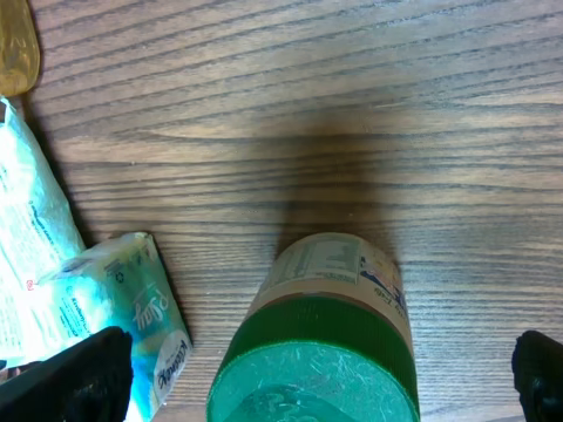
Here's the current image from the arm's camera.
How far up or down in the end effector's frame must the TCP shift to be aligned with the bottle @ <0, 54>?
It's 6.5 cm up.
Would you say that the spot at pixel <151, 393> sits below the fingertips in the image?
Yes.
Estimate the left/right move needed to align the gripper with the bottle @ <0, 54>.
13.5 cm to the left or so.
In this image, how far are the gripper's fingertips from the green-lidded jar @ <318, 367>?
0.9 cm away.
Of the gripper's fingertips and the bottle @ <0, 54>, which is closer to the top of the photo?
The bottle @ <0, 54> is closer to the top edge than the gripper's fingertips.
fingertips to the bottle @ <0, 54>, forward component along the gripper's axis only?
9.2 cm from the fingertips.
